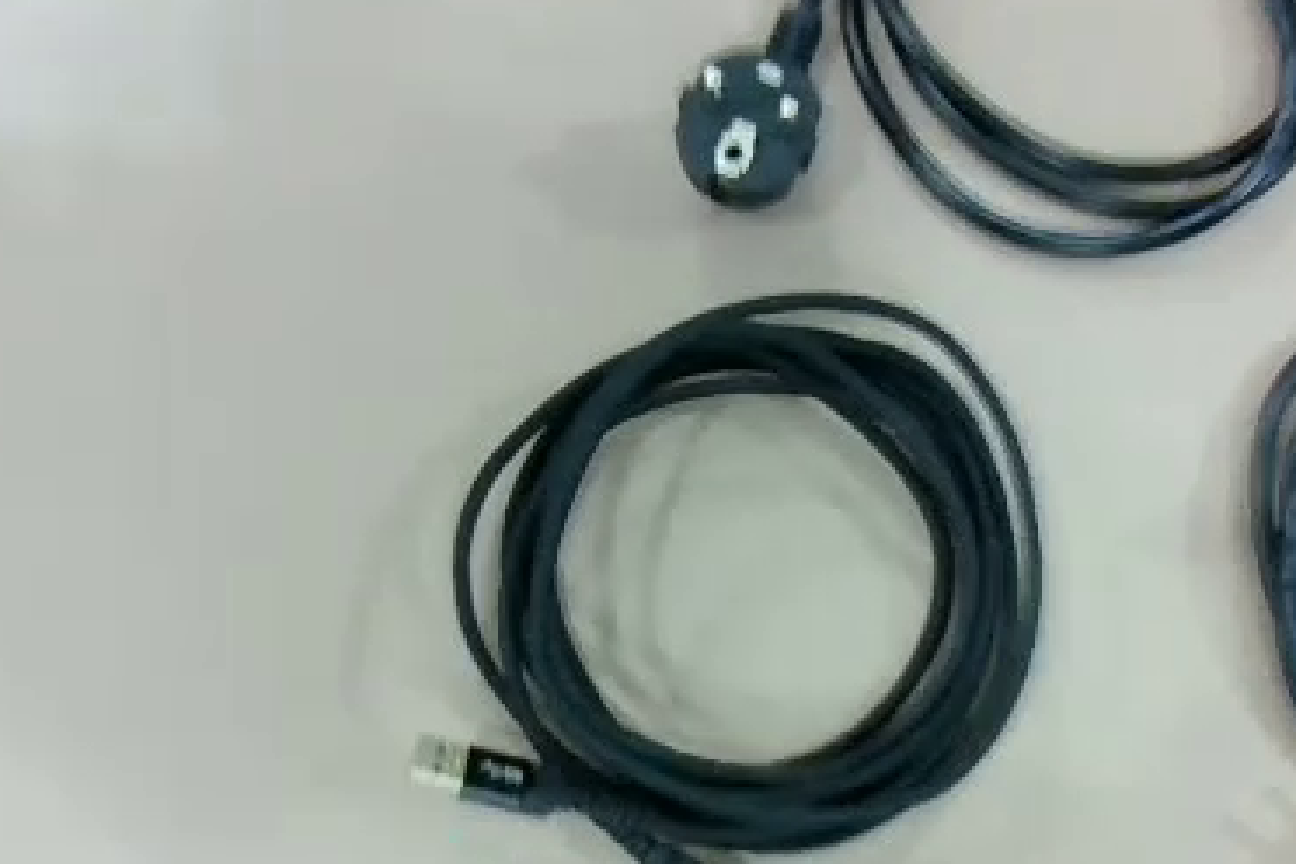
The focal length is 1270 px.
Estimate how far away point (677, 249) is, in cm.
32.5
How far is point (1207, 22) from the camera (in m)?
0.35
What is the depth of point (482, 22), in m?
0.33
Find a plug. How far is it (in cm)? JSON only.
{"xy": [750, 113], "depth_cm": 29.1}
